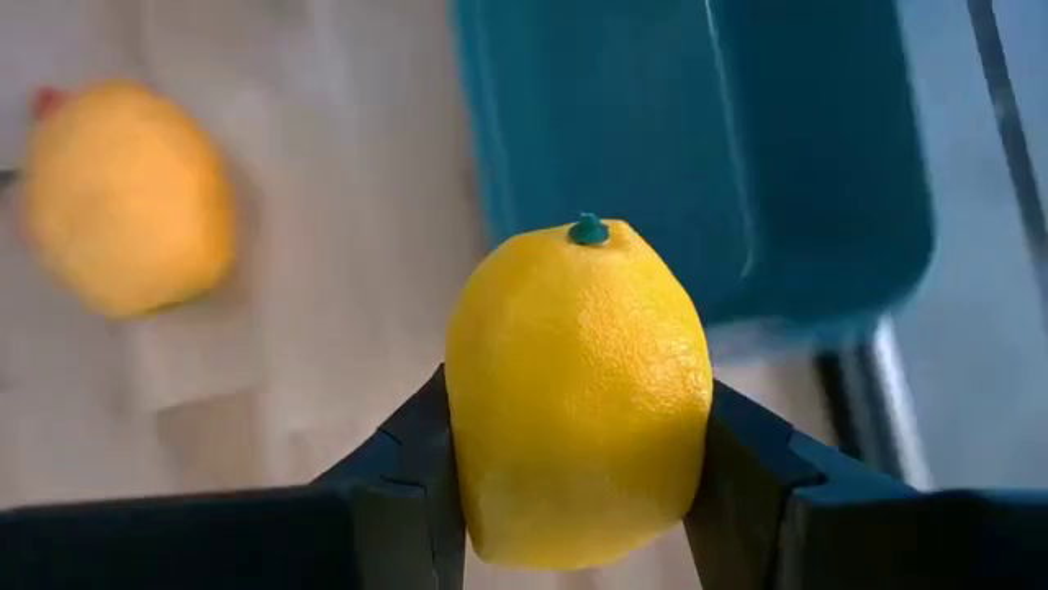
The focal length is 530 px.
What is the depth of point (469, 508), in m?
0.078
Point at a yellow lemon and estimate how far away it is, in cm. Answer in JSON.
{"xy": [580, 377], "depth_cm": 7.3}
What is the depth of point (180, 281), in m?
0.170
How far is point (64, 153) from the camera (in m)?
0.147
